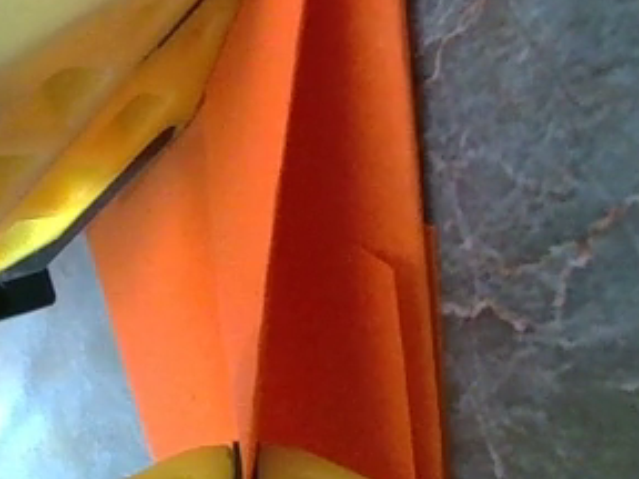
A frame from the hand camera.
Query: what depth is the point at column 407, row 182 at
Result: Approximately 0.081 metres.
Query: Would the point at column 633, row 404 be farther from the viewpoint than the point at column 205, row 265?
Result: no
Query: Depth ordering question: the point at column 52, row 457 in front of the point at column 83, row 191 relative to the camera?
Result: no
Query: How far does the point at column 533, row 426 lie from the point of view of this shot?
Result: About 0.074 metres.
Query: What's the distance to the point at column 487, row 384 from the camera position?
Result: It's 0.078 metres away.
